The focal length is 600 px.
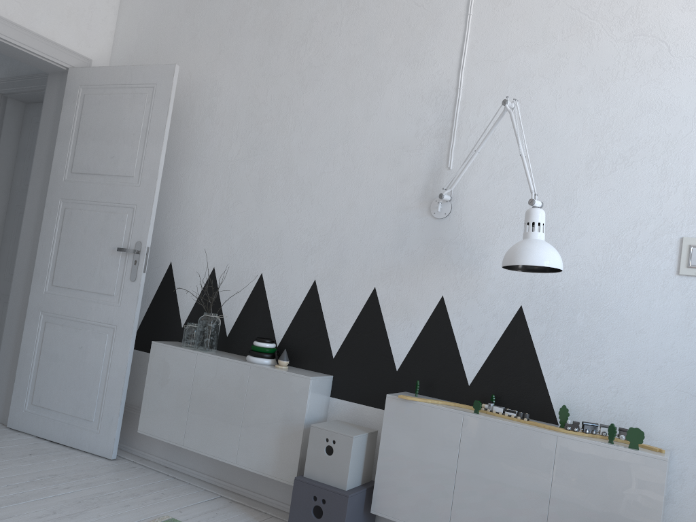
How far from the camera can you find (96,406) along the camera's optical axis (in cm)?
312

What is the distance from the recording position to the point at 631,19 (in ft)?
7.27

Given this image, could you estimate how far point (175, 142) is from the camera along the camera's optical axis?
336cm

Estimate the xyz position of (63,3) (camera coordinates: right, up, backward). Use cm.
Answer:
(-163, 151, -346)

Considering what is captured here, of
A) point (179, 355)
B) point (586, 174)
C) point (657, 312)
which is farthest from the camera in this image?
point (179, 355)

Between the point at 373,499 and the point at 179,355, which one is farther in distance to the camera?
the point at 179,355

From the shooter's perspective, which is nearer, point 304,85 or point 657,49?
point 657,49

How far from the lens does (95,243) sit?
324 centimetres

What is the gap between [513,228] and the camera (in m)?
2.34

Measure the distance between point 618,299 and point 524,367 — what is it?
1.36ft

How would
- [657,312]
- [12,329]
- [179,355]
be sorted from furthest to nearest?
[12,329], [179,355], [657,312]

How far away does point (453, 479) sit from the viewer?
2.16 metres

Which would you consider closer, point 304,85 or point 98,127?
point 304,85

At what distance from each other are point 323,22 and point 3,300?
300 cm

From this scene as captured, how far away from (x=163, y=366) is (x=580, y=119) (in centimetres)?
217

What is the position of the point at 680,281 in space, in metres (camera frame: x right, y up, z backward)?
(1.12, -0.05, -2.03)

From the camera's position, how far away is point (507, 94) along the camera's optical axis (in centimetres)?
242

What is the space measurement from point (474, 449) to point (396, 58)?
66.7 inches

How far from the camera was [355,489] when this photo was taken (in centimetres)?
232

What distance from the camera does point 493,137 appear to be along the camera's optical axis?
95.6 inches

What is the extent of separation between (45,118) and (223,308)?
5.50 ft

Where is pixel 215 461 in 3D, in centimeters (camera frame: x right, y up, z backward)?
(-64, -95, -291)

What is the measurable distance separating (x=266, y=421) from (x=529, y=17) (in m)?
1.99
